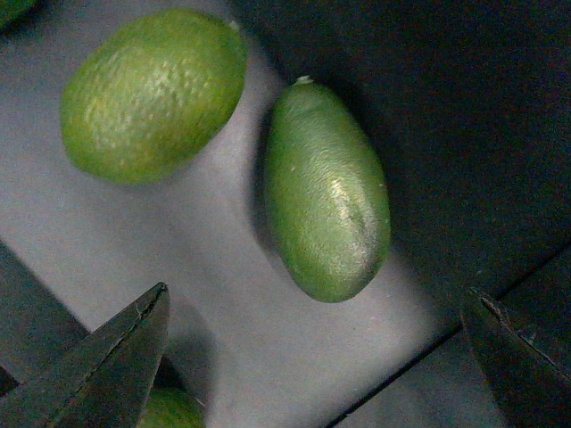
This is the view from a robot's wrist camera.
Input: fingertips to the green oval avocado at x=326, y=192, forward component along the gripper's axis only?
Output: About 4.8 centimetres, forward only.
